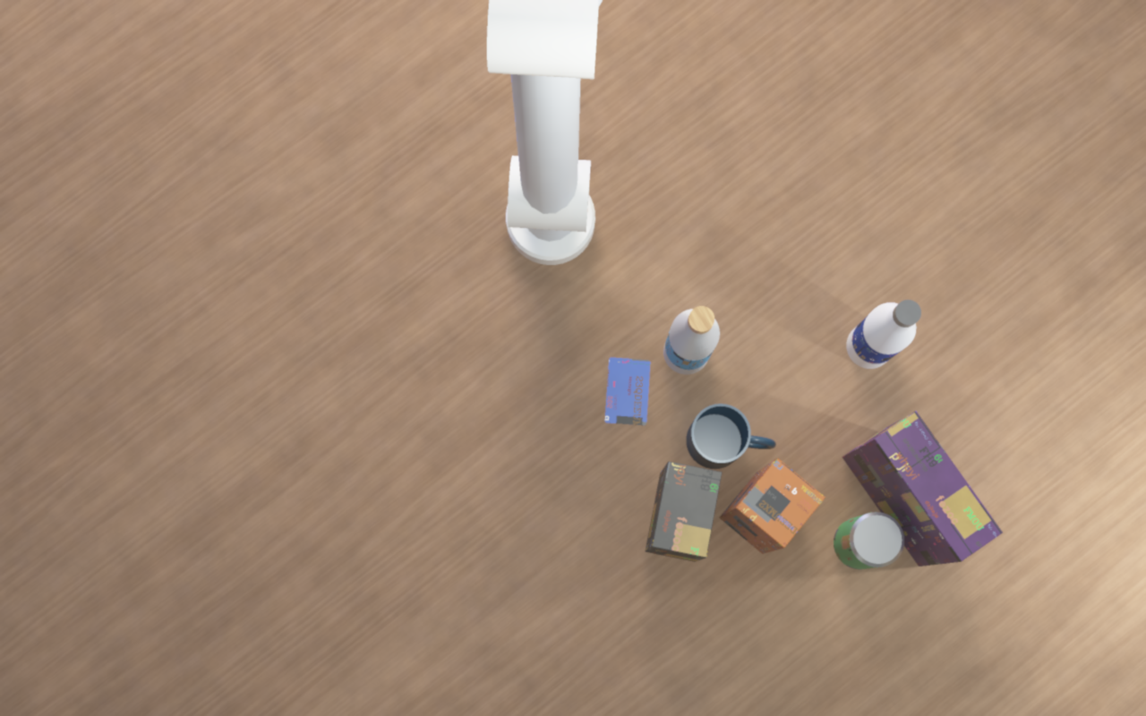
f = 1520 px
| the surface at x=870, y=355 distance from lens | 1.90 meters |
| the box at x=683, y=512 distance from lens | 1.78 meters |
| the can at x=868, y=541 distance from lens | 1.82 meters |
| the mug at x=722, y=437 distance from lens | 1.96 meters |
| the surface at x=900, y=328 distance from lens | 1.78 meters |
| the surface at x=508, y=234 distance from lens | 1.99 meters |
